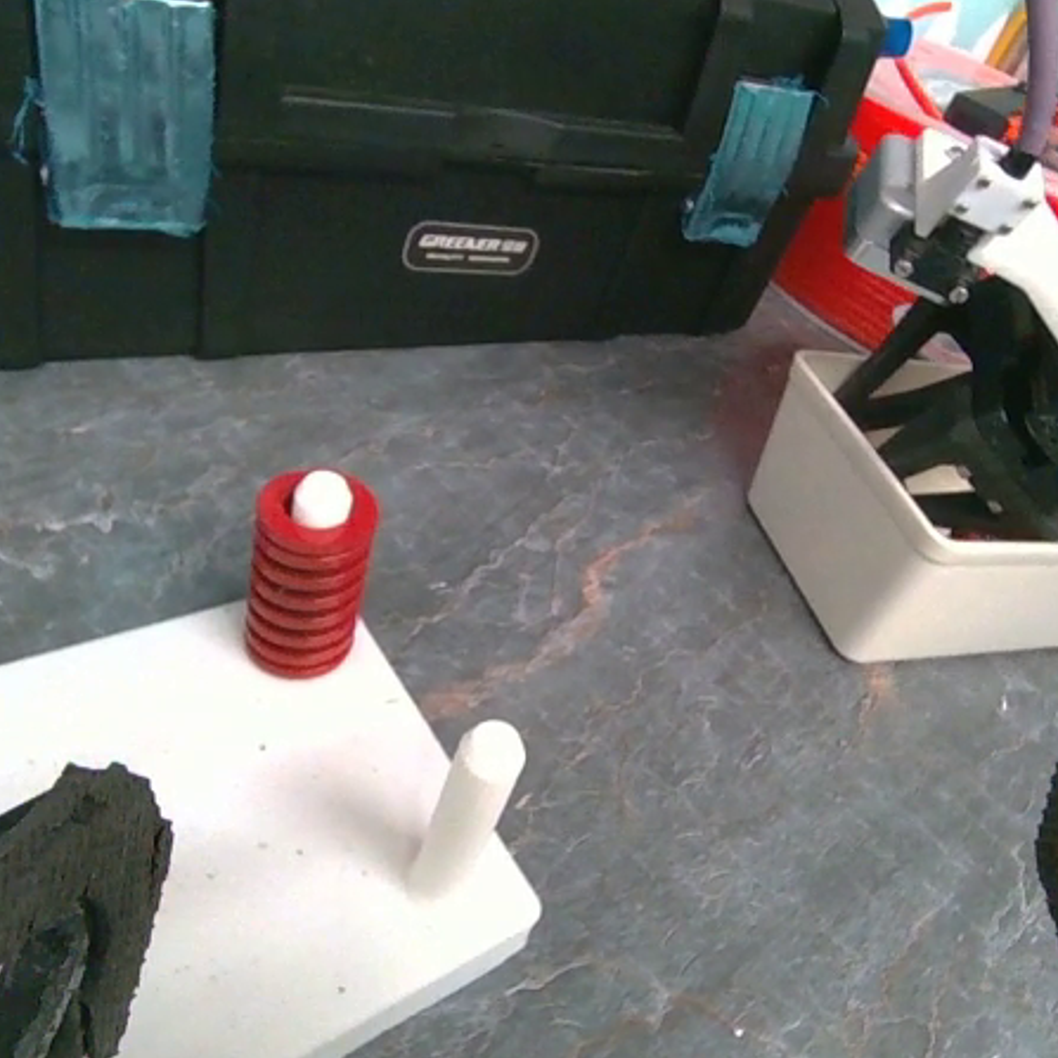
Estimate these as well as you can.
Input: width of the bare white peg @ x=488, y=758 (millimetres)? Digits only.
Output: 13
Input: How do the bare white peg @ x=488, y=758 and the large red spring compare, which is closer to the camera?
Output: bare white peg
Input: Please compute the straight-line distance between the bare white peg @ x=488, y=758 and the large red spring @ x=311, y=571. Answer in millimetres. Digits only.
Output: 77
